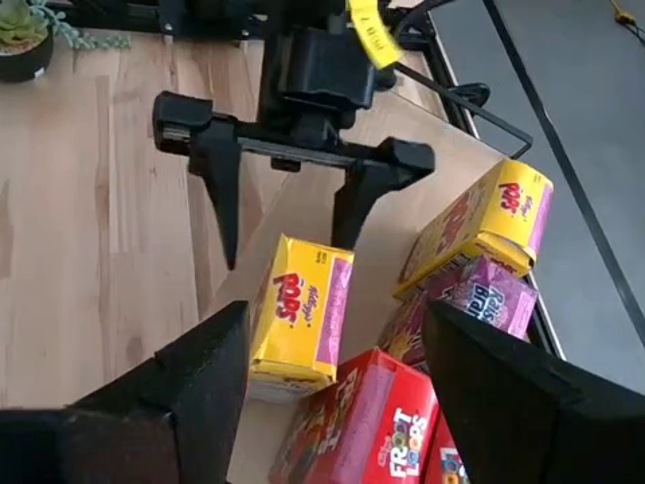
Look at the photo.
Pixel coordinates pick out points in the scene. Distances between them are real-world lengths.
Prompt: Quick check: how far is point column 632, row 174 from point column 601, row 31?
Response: 1087 mm.

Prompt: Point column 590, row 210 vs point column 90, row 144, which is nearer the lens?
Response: Point column 90, row 144.

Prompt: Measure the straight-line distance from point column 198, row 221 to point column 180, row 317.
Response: 117 mm.

